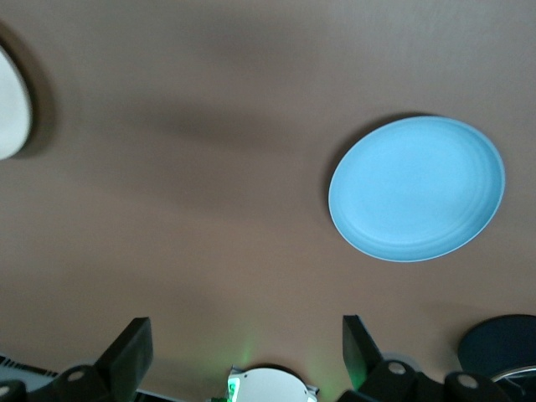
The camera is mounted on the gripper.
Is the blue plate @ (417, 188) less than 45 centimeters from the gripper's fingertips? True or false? true
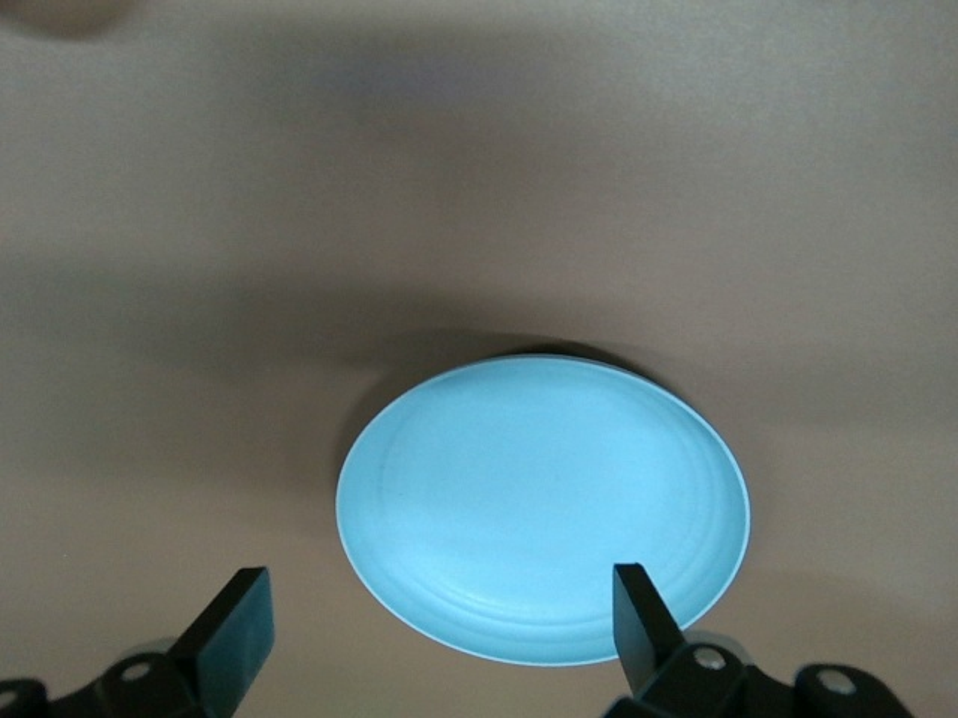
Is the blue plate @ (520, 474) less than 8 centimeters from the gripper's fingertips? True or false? false
